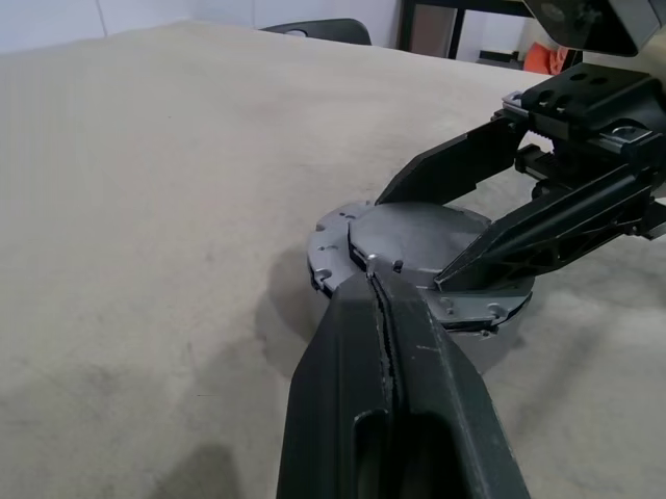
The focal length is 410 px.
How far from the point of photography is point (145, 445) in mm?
131

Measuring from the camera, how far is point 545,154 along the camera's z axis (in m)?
0.181

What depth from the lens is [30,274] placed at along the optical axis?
0.195 metres

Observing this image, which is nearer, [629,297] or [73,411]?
[73,411]

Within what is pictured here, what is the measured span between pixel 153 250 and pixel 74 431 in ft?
0.336

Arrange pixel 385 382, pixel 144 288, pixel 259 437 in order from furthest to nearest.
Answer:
pixel 144 288 > pixel 259 437 > pixel 385 382

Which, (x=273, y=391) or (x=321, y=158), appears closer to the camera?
(x=273, y=391)

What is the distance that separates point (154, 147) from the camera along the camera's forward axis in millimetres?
319

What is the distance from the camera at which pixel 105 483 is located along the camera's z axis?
121 mm

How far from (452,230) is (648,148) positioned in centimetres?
7.1

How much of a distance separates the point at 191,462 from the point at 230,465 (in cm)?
1.2

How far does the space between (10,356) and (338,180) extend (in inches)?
8.01

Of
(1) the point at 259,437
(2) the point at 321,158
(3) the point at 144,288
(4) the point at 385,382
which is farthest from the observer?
(2) the point at 321,158

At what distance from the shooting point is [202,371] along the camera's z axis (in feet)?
0.513

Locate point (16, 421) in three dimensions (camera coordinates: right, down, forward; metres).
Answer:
(-0.108, 0.056, 0.135)

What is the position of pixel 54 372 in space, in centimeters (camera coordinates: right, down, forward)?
(-10.7, 4.5, 15.1)

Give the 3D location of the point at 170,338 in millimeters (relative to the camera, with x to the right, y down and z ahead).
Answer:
(-69, 35, 168)

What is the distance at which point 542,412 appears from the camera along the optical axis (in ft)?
0.482

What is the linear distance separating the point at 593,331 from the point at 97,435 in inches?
8.04

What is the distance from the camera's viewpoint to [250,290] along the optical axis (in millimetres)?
193

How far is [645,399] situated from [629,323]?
1.79 inches

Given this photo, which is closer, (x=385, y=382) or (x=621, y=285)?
(x=385, y=382)

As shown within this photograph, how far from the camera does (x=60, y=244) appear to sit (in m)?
0.214
